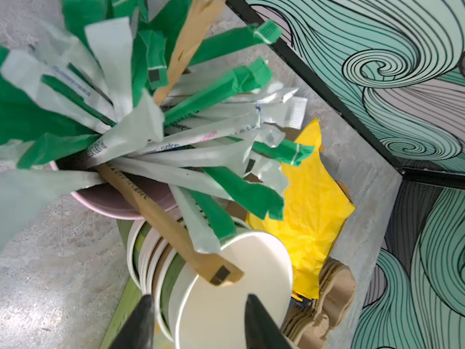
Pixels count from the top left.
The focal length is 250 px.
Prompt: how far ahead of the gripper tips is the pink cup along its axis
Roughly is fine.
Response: The approach depth from the fingertips to the pink cup is about 7 centimetres.

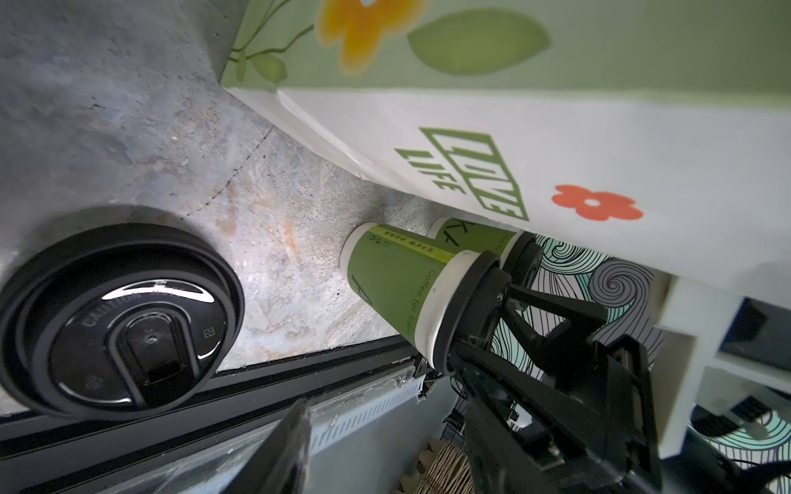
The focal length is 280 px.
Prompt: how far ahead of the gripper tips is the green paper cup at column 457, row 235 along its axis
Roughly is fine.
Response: The approach depth from the fingertips to the green paper cup at column 457, row 235 is about 24 centimetres.

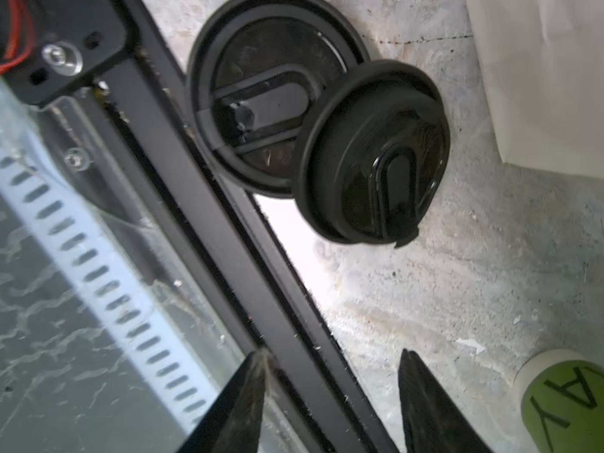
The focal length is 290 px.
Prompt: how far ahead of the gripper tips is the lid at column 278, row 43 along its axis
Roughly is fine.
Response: The approach depth from the fingertips to the lid at column 278, row 43 is about 8 centimetres.

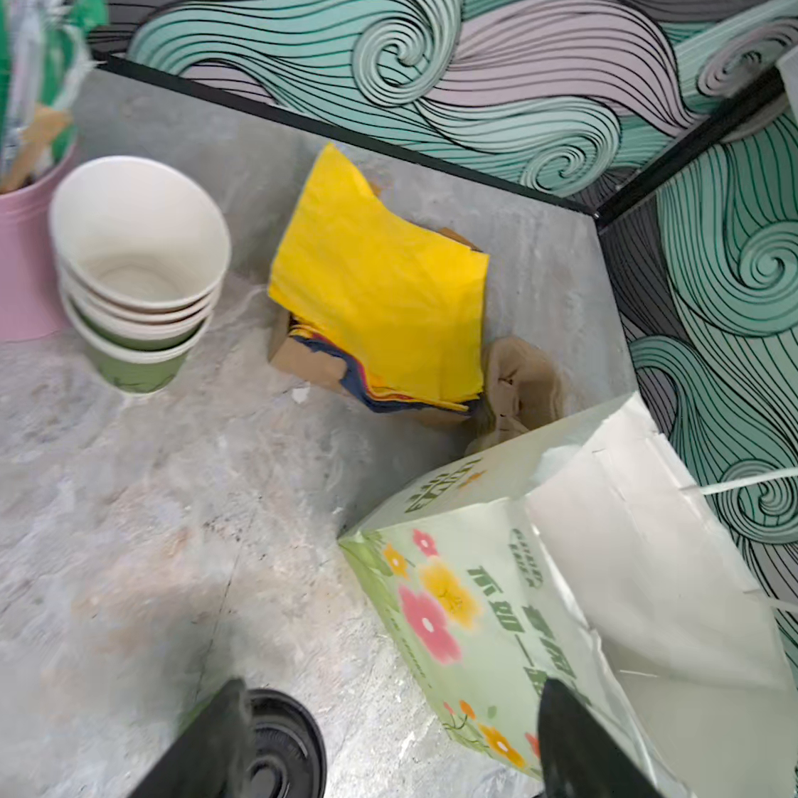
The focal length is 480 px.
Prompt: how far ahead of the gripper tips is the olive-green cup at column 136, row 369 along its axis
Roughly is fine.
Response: The approach depth from the fingertips to the olive-green cup at column 136, row 369 is about 25 centimetres.

